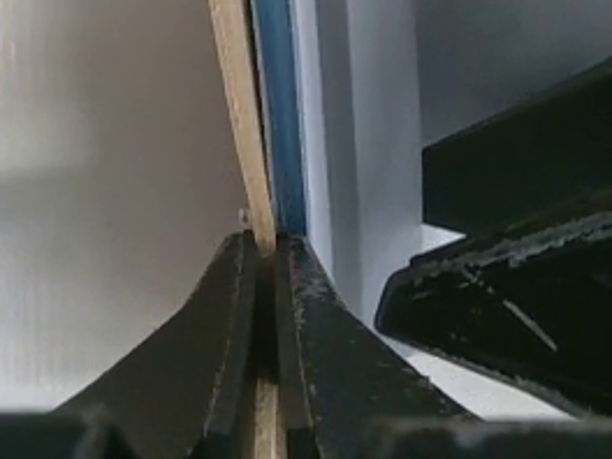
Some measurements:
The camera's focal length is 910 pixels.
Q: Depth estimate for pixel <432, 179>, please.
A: 18.9 cm
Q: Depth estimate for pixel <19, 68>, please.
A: 15.0 cm
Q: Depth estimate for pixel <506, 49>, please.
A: 18.4 cm
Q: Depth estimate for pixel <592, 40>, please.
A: 19.4 cm
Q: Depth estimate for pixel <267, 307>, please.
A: 11.1 cm
